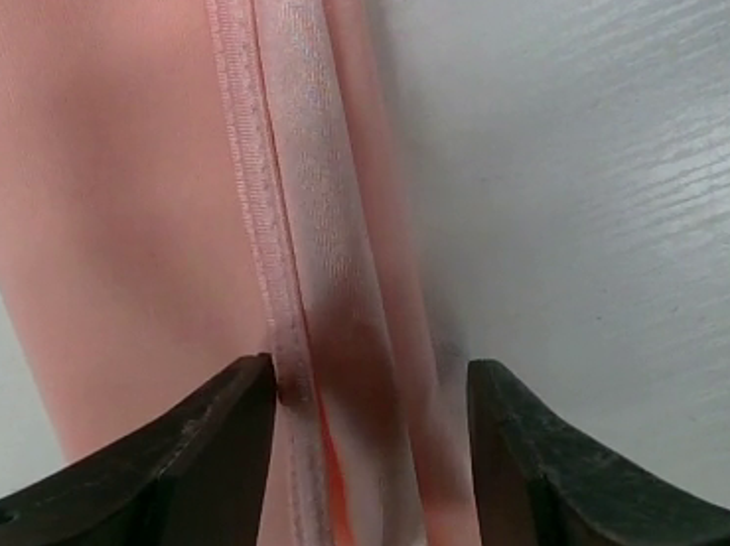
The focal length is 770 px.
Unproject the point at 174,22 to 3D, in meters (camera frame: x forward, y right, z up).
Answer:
(0.144, -0.035, 0.046)

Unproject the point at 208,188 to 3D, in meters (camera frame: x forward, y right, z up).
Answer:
(0.154, -0.031, 0.017)

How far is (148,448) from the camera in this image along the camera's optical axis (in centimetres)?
9.9

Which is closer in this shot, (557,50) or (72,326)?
(557,50)

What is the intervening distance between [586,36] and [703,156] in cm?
3.2

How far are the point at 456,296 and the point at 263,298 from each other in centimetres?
4.0

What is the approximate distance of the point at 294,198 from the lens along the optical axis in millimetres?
139

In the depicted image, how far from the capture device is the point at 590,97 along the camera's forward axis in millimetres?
142

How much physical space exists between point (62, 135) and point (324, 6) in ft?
0.196

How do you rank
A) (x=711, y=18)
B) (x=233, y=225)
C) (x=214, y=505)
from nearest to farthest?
(x=214, y=505) → (x=711, y=18) → (x=233, y=225)

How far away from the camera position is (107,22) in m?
0.147

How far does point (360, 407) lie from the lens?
152 mm

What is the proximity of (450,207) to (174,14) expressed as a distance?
0.206 ft

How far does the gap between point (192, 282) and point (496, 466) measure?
7.9cm

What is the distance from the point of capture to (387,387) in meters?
0.152

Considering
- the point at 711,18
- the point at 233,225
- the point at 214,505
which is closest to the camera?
the point at 214,505

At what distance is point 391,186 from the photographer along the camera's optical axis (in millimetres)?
149

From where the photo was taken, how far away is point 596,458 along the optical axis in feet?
0.303

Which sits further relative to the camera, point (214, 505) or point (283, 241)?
point (283, 241)

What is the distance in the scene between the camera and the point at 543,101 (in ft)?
0.470

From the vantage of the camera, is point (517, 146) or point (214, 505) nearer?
point (214, 505)

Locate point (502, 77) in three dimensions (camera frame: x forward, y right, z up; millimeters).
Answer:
(142, 25, 36)

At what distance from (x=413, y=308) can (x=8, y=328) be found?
0.091 m
